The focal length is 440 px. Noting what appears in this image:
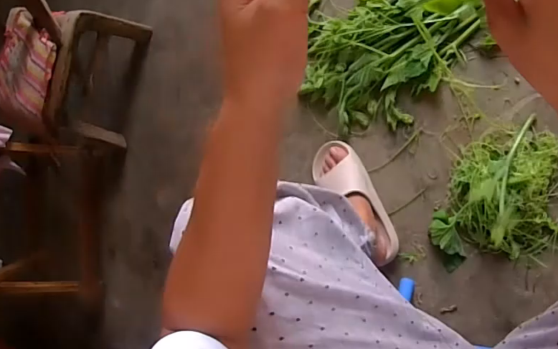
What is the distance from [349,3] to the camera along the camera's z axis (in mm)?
862

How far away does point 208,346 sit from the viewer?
332 millimetres

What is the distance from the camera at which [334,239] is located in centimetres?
51.4

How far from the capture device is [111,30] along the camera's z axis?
1.00 metres

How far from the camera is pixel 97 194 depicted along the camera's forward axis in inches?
46.22

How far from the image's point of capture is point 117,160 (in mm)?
1152

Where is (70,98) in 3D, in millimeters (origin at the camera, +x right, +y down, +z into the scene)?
(-494, -165, 941)

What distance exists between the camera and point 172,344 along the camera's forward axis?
0.33m

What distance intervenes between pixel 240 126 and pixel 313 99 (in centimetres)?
63.6

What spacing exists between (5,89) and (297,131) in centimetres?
81.4

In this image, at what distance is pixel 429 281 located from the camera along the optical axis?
2.603 feet

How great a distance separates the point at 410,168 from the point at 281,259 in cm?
46.0

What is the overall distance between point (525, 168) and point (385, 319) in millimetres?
399

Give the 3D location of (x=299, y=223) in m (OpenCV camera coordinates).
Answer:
(0.022, 0.053, 0.481)

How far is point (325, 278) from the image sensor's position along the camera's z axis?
0.46 metres

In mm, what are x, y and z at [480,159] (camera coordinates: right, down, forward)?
(360, -25, 734)
